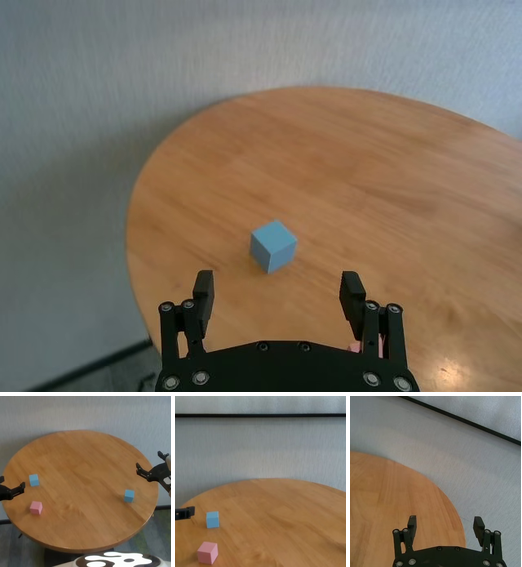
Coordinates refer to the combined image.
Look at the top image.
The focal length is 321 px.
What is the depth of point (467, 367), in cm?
24.6
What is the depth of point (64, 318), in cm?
71.5
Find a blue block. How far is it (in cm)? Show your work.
Position in the image: (273, 247)
Edges: (253, 257), (291, 232)
Span in the image = √((291 − 253)² + (257 − 232)²) = 45 px
Real span ≈ 4.3 cm
Depth = focal length × real span / span in the image = 321 × 4.3 / 45 = 30.7 cm
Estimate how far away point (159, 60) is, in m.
0.454
